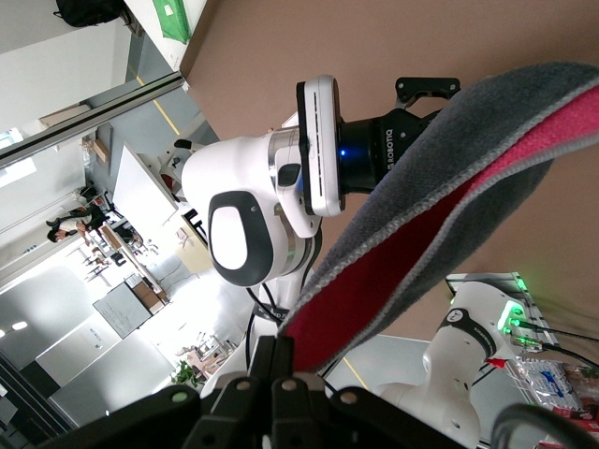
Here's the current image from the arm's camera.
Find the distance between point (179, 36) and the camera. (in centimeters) Somewhere near 111.6 centimeters.
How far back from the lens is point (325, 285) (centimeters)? 17.2 centimeters, roughly.
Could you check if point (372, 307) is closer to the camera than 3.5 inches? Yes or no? no
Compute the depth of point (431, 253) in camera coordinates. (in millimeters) I'd say 184 millimeters.
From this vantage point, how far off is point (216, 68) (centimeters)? Its depth is about 111.4 centimeters.
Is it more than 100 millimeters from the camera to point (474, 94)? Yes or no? yes
